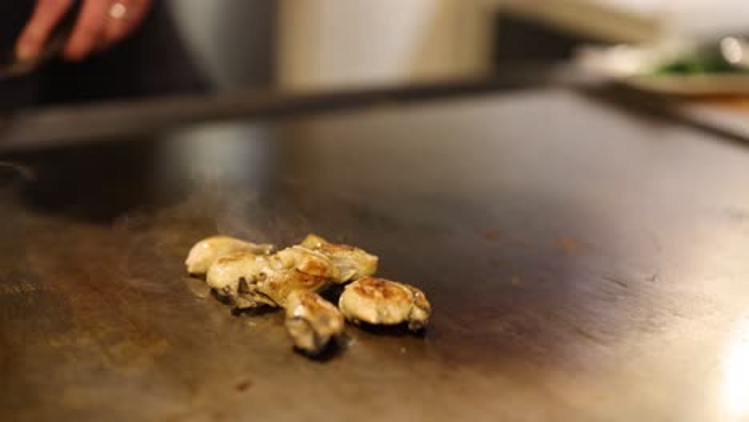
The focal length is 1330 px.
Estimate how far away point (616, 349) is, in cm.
65.9
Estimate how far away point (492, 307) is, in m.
0.70
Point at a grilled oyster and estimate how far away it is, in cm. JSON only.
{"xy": [269, 275], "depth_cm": 67.7}
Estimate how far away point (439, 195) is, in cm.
87.8
